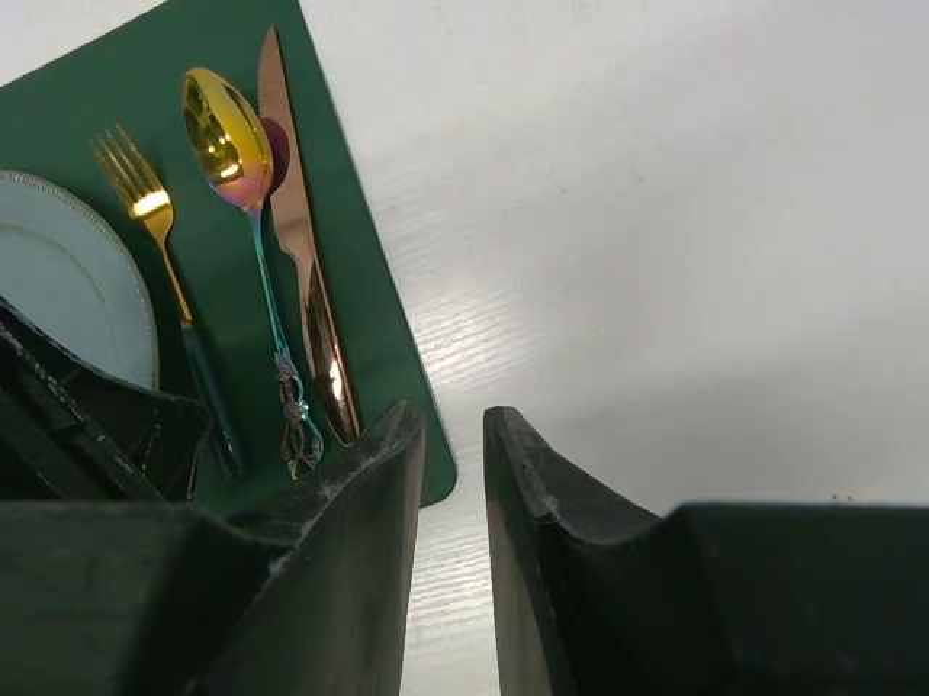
Figure out whether the knife lies left or right of the hand. Left
Is the gold utensil at x=134, y=180 on the left or right of the gripper as seen in the photo? Left
The knife — how far ahead of the fingertips along the approach axis? 15.5 cm
What distance along the pointing axis separates the jaws from the gold utensil at x=134, y=180? 17.8 cm
